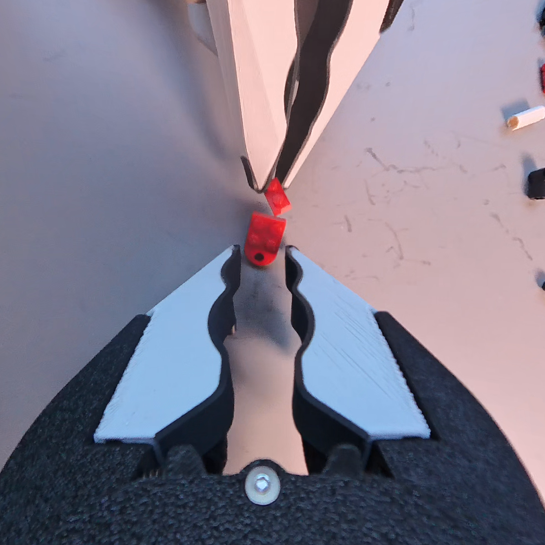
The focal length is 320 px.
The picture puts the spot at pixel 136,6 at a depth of 15.5 centimetres.
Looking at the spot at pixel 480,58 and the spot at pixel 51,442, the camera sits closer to the spot at pixel 51,442.
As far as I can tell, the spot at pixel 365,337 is 8.6 centimetres from the camera.
